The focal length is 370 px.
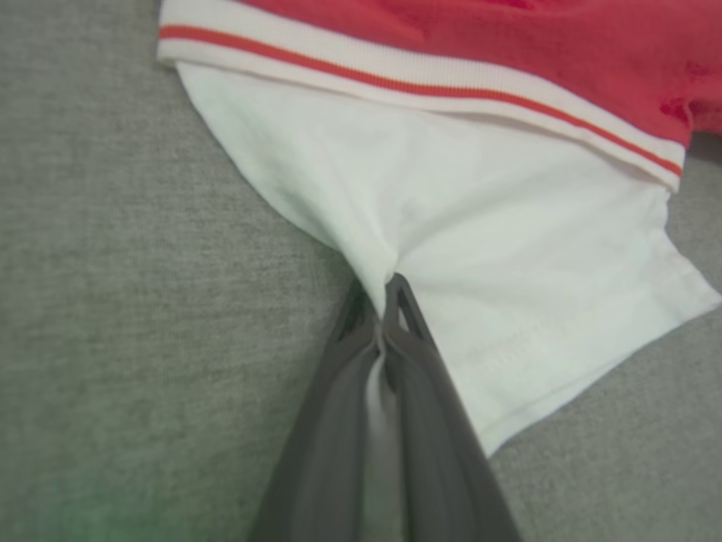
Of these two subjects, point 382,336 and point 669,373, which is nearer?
point 382,336

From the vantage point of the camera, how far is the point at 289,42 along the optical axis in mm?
92

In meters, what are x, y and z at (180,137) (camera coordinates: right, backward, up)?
(-0.041, -0.085, 0.030)

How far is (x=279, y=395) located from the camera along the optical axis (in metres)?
0.08

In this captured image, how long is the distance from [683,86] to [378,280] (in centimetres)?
13.0

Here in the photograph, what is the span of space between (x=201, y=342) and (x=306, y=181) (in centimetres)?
4.2

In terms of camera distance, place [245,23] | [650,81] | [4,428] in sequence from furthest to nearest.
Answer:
[650,81]
[245,23]
[4,428]

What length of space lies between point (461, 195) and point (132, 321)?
8.3 centimetres

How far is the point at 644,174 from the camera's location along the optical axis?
0.387 feet

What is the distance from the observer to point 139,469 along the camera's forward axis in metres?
0.07

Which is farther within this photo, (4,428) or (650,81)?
(650,81)

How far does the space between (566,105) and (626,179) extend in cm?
3.3

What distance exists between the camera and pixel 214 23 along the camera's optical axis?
0.09 metres

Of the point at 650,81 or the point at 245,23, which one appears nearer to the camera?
the point at 245,23

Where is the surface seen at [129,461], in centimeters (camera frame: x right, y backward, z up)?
(-4.3, -7.2, -3.6)

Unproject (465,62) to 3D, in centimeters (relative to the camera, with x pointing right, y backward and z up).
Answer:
(3.1, -10.6, 6.2)

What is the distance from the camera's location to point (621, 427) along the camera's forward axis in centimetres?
10.0

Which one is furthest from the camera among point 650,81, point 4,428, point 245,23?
point 650,81

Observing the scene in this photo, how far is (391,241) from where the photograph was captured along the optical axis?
9.5cm

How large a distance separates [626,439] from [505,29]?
12.4cm

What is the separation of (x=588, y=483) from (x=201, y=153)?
5.07 inches

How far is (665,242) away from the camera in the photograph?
0.12 meters

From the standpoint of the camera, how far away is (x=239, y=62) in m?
0.09
